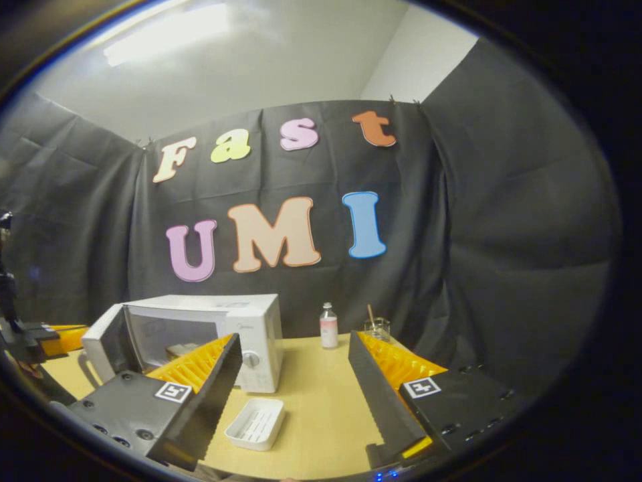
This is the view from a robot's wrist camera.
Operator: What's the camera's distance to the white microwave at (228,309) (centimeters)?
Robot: roughly 42.9 cm
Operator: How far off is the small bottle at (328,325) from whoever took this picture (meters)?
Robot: roughly 0.705 m
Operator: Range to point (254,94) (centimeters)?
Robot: roughly 105.3 cm
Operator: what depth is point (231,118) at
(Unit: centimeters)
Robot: roughly 97.9 cm
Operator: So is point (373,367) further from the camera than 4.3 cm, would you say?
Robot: yes
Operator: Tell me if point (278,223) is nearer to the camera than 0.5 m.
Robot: no
